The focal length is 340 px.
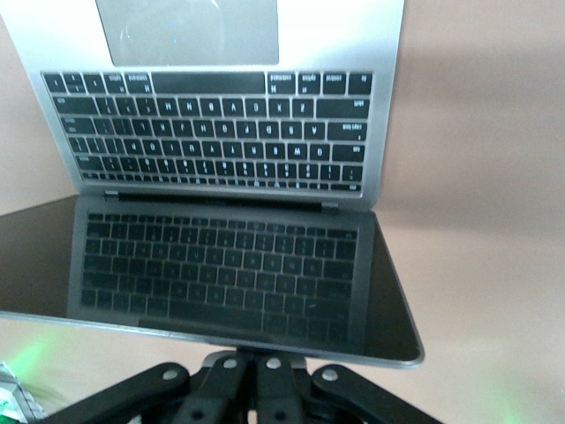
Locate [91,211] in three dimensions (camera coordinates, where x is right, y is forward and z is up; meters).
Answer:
(-0.177, 0.311, 0.002)

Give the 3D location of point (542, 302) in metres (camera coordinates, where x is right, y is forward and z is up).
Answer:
(0.266, 0.349, -0.092)

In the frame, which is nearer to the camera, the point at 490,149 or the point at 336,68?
the point at 336,68

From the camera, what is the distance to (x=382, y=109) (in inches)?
10.32

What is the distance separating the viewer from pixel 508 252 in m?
0.323

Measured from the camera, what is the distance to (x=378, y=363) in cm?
13.8

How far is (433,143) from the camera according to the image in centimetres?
27.7

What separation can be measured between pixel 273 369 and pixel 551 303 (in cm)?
36.7

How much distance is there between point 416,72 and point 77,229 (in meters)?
0.289

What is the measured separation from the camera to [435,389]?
45.2 centimetres

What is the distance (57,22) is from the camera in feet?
0.859

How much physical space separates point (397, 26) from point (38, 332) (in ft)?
2.025

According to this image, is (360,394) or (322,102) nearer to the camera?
(360,394)

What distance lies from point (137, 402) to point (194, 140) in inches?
9.32

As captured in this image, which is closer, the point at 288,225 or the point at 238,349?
the point at 238,349

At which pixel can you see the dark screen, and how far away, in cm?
[222,275], 20.5 cm

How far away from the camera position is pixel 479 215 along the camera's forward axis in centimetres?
30.6

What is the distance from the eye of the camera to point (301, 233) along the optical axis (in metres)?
0.267
